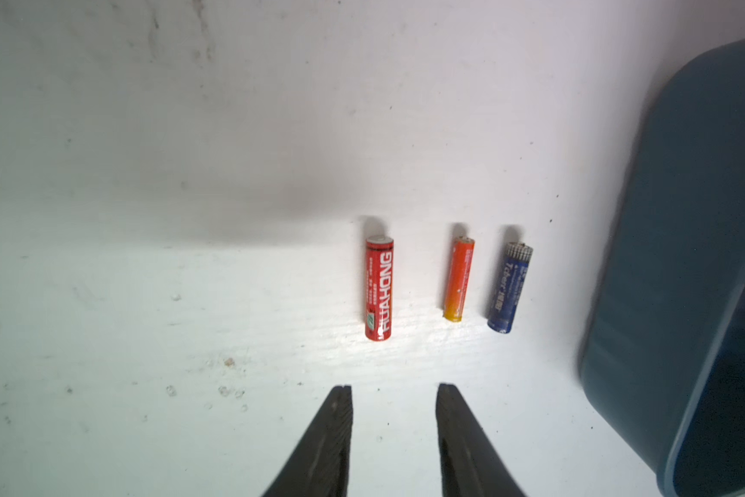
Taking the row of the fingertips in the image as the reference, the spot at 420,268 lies above it.
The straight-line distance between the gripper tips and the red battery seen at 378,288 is 53 mm.
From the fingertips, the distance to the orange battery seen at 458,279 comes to 69 mm.
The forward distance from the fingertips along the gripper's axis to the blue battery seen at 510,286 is 66 mm.
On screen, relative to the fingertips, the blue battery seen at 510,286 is higher.
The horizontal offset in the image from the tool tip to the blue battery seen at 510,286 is 61 mm right.
